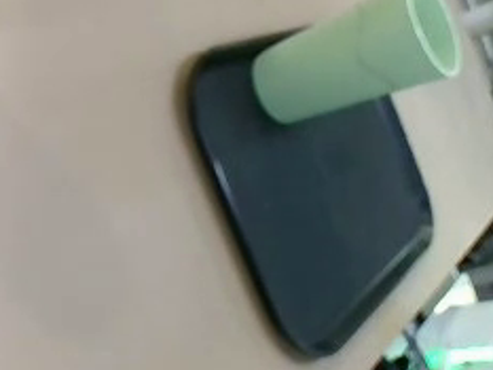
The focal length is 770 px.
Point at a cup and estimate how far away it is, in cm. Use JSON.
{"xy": [394, 43], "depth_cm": 56.3}
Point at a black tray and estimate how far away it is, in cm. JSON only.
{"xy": [322, 195], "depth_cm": 69.4}
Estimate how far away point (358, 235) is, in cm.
72.9
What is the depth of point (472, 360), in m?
1.075
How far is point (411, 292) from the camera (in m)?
0.784
